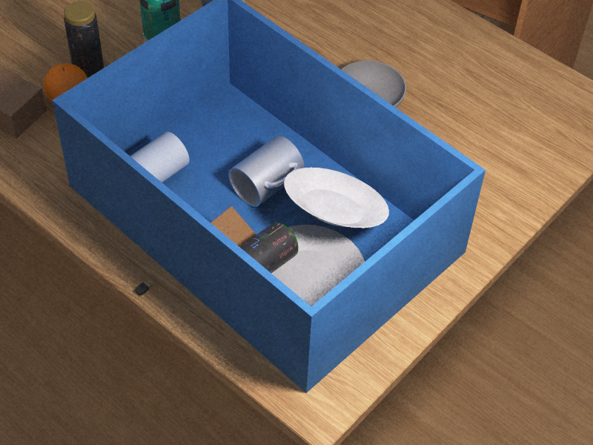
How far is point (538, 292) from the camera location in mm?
2851

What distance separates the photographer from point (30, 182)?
202.0cm

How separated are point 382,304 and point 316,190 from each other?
265 millimetres

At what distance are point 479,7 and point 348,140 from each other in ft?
3.296

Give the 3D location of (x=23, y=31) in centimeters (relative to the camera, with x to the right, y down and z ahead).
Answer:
(-55.7, -38.9, 226.6)

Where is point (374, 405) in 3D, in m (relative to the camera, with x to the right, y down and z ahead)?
(0.125, 0.292, 1.776)

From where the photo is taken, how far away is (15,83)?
208.9 centimetres

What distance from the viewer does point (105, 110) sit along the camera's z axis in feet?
6.381

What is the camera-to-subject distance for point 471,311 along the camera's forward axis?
2809 millimetres

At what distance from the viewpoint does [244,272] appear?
1674mm

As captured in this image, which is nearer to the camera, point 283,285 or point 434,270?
point 283,285

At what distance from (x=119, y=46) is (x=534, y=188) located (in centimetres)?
87.1

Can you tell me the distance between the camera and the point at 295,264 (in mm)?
1913

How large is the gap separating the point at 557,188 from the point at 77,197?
87.5 centimetres

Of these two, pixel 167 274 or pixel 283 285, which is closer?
pixel 283 285

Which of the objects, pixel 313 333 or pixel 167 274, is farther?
pixel 167 274

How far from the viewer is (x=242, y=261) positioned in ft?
5.436
